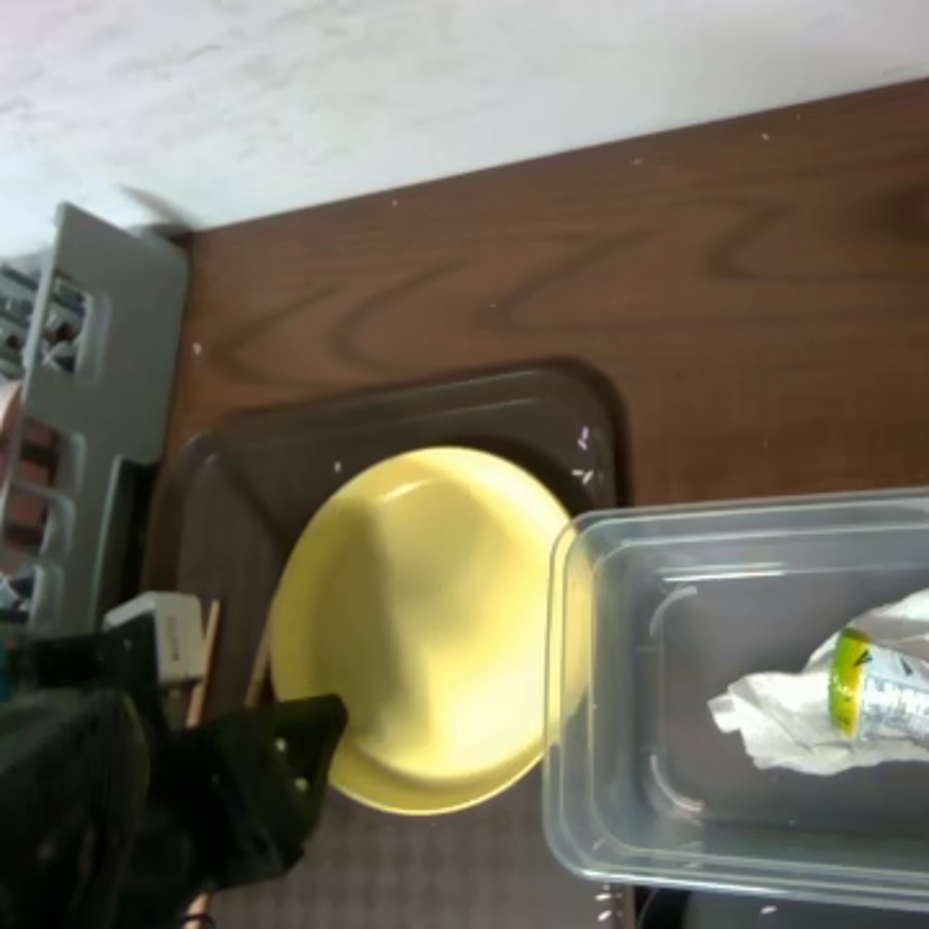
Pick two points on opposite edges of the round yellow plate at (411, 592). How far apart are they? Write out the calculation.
Actual size ≈ 18.9 cm
Edges: (391, 811), (431, 450)
Size in the image = √((431 - 391)² + (811 - 450)²) = 363 px
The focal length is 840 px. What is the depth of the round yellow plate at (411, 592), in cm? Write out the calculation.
Depth = focal length × actual size / size in the image = 840 × 18.9 / 363 = 43.7 cm
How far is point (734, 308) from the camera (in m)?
0.444
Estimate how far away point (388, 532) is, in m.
0.473
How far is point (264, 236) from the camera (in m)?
0.581
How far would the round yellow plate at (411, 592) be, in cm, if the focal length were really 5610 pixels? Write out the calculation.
Depth = focal length × actual size / size in the image = 5610 × 18.9 / 363 = 292.1 cm
